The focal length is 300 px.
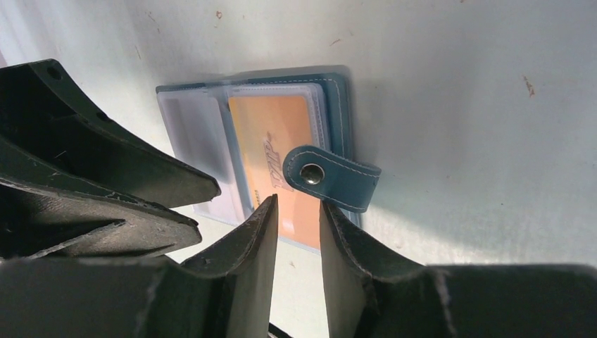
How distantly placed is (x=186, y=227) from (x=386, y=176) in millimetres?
100

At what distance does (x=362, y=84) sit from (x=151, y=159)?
12.7cm

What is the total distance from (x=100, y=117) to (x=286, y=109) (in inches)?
4.60

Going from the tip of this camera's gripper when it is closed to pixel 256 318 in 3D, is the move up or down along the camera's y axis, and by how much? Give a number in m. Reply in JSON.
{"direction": "down", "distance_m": 0.021}

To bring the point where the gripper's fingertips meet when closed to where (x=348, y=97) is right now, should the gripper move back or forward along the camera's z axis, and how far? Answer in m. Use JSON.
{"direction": "back", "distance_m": 0.018}

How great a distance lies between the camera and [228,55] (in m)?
0.17

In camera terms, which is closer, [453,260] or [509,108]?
[509,108]

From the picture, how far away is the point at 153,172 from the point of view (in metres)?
0.18

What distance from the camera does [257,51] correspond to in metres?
0.15

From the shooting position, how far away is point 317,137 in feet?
0.46

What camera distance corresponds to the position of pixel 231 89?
0.16 metres

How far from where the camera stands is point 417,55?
108 mm

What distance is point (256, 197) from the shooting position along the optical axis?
0.609 ft

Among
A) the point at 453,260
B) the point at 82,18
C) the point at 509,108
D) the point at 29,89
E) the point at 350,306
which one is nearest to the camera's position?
the point at 350,306

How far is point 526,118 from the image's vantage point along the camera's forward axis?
3.74 inches

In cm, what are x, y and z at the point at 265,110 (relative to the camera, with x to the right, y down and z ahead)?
(-1.8, -2.9, 15.2)

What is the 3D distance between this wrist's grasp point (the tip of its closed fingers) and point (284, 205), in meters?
0.03

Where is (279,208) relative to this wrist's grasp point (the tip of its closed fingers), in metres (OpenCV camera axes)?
(-0.011, 0.006, 0.027)

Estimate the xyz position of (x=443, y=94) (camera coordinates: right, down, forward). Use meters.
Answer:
(0.051, -0.027, 0.108)

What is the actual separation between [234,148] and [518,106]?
0.454 ft

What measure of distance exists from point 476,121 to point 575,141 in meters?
0.03

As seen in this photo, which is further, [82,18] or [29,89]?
[82,18]

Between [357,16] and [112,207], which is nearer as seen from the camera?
[357,16]

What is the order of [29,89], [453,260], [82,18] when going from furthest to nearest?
[82,18] → [29,89] → [453,260]

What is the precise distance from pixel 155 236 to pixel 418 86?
13.8 centimetres

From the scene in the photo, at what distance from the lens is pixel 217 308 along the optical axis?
0.05 metres

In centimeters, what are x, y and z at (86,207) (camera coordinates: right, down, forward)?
(-9.8, 1.7, 13.8)
